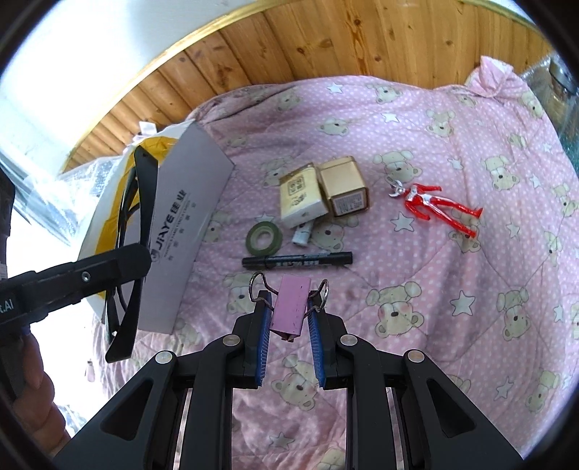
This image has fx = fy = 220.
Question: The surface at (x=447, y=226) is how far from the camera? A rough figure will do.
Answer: 206 millimeters.

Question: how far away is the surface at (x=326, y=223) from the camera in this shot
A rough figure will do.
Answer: 268 millimeters.

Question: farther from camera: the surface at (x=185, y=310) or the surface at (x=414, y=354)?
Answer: The surface at (x=185, y=310).

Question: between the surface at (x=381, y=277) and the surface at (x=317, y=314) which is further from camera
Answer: The surface at (x=381, y=277).

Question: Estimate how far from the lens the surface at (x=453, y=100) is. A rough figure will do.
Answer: 254 millimeters.

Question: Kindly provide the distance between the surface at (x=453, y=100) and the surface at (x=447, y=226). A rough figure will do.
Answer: 266 millimeters.

